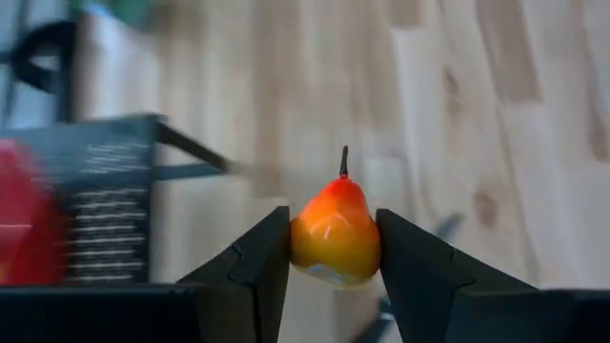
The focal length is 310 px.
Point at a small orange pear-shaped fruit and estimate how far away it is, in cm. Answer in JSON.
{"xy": [335, 246], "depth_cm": 8.8}
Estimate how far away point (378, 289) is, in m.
0.293
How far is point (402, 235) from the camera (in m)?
0.081
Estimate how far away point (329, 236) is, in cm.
8.9
